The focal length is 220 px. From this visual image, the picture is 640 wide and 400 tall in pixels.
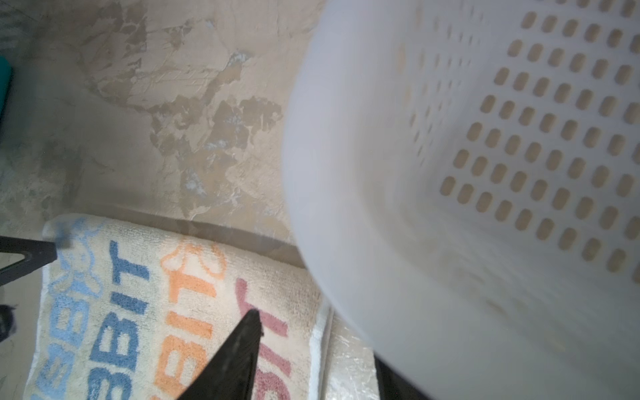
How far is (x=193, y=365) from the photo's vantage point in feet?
0.549

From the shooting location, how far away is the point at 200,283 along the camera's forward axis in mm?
173

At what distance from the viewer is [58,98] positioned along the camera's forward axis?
0.815 ft

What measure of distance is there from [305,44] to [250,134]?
0.076 meters

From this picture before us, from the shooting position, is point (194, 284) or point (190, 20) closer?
point (194, 284)

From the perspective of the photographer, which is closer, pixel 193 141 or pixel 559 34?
pixel 559 34

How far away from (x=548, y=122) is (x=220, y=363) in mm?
181

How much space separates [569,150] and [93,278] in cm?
35.8

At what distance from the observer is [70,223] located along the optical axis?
0.221 meters

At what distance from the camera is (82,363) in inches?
7.78

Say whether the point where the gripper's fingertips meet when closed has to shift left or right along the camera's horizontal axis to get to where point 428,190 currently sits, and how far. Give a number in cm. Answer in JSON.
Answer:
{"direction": "right", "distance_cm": 6.8}

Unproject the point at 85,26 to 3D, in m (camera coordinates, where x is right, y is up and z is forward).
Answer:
(-0.257, 0.177, 0.250)

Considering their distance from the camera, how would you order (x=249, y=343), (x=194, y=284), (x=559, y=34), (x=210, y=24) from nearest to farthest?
(x=249, y=343), (x=559, y=34), (x=194, y=284), (x=210, y=24)

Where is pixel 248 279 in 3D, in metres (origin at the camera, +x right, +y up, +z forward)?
(-0.049, -0.055, 0.162)

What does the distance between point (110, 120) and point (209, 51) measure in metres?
0.121

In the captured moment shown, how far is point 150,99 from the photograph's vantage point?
0.687 feet

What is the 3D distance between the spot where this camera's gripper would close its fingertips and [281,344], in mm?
74

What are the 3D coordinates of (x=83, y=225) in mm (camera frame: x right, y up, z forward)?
(-224, -26, 216)

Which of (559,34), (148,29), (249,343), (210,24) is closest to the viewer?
(249,343)

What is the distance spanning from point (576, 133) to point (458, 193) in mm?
61

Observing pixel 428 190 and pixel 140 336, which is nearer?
pixel 428 190

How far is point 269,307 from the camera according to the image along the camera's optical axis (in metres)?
0.156

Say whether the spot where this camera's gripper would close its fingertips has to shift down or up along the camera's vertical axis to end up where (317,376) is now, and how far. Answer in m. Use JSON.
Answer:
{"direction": "down", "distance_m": 0.056}

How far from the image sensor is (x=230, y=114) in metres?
0.183

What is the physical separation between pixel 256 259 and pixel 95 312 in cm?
16.6

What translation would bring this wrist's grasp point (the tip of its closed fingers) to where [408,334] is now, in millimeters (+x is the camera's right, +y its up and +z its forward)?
(53, -22, 32)

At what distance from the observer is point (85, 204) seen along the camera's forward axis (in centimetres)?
21.8
